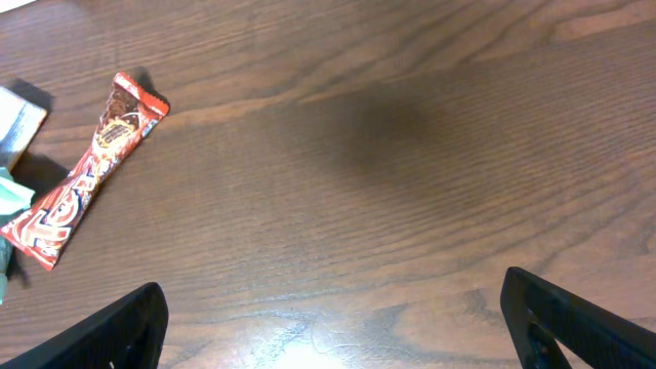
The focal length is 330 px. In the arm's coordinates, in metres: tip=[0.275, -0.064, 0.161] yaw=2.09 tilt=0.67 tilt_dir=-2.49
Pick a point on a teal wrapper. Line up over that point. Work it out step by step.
Teal wrapper: pixel (16, 195)
Spot straight below the gripper: (347, 279)
Gap right in the image ≈ -0.268 m
Gap up in the image ≈ 0.063 m
Image right, in the arm's axes = (cos(yaw), sin(yaw)) = (cos(2.09), sin(2.09)) = (-0.496, 0.868)
Image up, in the arm's axes = (-sin(yaw), cos(yaw)) = (-0.868, -0.496)
Move = gap right * image right + gap up * image up = -0.268 * (-0.496, 0.868) + 0.063 * (-0.868, -0.496) = (0.078, -0.264) m
Target = tip + move = (0.275, -0.064) + (0.078, -0.264) = (0.353, -0.328) m
Length of the move = sqrt(0.078^2 + (-0.264)^2) = 0.275 m
Lined up already (within 0.02 m)? 0.275 >= 0.02, so no
